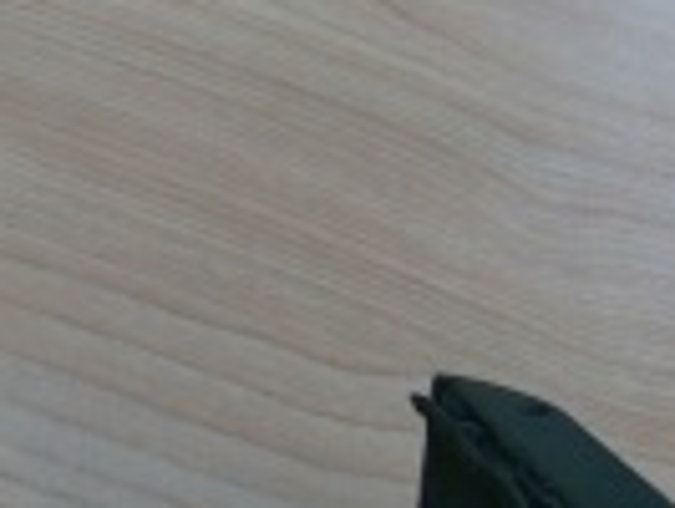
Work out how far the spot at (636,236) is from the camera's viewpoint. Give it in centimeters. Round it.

About 21cm

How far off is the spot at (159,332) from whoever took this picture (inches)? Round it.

About 7in

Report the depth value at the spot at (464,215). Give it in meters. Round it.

About 0.20m

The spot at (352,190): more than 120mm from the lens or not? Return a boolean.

True

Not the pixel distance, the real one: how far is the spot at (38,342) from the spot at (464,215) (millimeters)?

About 79mm

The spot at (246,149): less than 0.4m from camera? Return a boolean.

True

